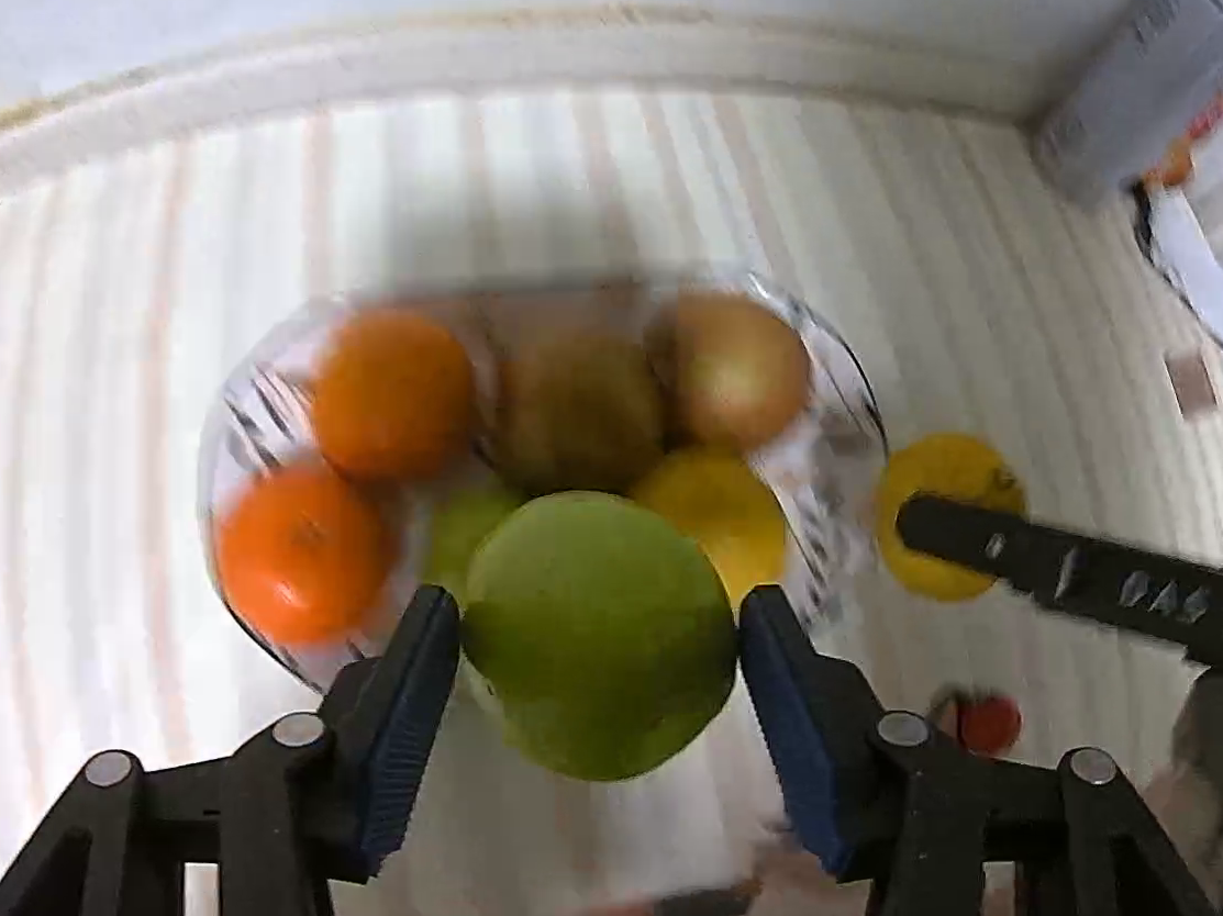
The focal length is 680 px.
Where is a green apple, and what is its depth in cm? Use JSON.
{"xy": [599, 633], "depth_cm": 10.1}
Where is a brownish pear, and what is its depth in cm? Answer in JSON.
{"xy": [575, 402], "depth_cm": 22.8}
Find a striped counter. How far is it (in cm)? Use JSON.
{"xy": [86, 358], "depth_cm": 26.0}
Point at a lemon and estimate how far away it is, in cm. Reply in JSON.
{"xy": [718, 517], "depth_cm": 21.5}
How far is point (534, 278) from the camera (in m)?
0.308
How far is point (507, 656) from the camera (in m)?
0.103
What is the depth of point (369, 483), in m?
0.234
